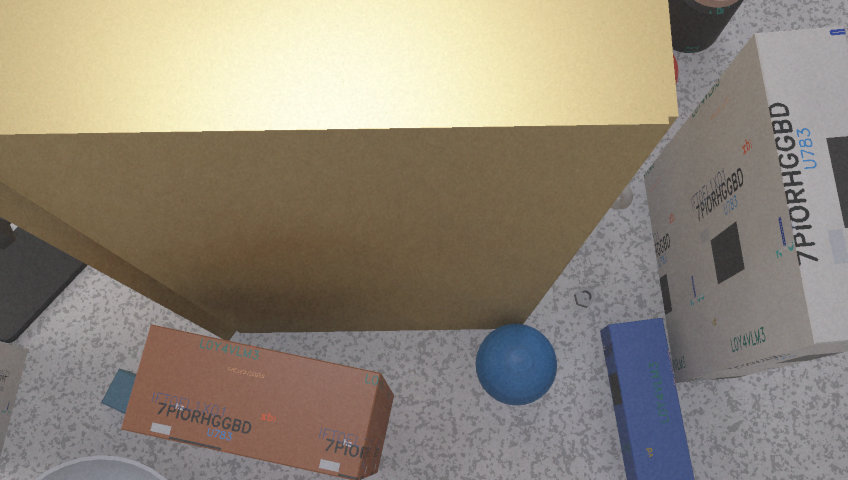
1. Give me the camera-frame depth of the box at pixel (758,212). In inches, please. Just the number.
21.2
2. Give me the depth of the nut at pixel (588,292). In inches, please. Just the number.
29.9
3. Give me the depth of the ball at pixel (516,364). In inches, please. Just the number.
26.9
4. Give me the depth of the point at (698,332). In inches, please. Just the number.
26.5
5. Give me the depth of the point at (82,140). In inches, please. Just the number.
11.4
